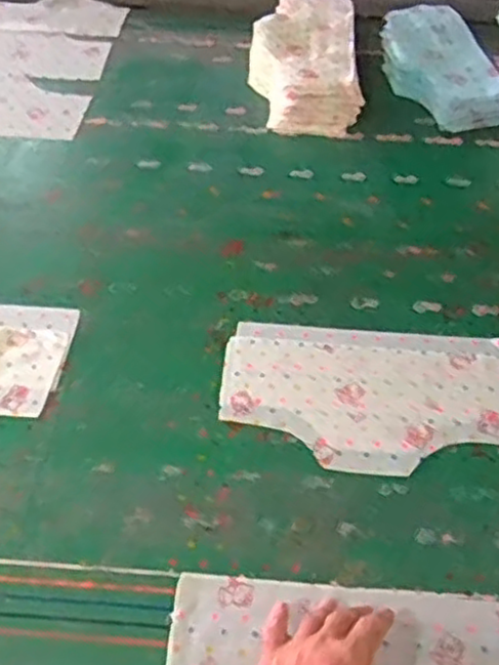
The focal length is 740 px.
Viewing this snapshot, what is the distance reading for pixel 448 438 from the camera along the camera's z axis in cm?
80.2

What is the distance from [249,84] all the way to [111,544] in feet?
2.690

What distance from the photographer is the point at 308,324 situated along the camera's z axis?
2.971ft

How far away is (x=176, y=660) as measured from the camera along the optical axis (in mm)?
653

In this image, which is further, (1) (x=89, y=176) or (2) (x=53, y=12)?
(2) (x=53, y=12)

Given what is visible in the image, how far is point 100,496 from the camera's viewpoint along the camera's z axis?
753 millimetres

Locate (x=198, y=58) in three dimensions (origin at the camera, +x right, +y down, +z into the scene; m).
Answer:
(-0.091, -0.486, 1.298)

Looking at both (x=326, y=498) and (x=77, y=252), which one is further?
(x=77, y=252)

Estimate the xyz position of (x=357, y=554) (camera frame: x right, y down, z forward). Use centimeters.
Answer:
(10.4, 21.4, 71.3)

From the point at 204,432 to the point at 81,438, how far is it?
13.2 cm

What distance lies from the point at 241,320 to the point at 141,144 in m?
0.376

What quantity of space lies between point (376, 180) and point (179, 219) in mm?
294

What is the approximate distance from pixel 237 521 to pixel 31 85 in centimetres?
86.8

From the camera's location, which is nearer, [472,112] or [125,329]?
[125,329]

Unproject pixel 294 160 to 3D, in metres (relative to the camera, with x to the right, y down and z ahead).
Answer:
(0.069, -0.261, 1.110)

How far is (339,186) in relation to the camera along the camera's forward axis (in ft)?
3.525

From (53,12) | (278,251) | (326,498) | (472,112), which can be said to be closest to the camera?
(326,498)

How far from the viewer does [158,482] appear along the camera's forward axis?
76.0 cm

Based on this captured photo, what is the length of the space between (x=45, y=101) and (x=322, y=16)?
498 mm

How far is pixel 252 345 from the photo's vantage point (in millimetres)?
881

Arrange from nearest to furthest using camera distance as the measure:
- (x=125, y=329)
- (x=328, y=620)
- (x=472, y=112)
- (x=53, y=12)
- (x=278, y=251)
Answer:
(x=328, y=620) → (x=125, y=329) → (x=278, y=251) → (x=472, y=112) → (x=53, y=12)

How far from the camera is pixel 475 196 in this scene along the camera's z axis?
1080mm

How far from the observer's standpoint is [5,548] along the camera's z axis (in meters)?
0.716
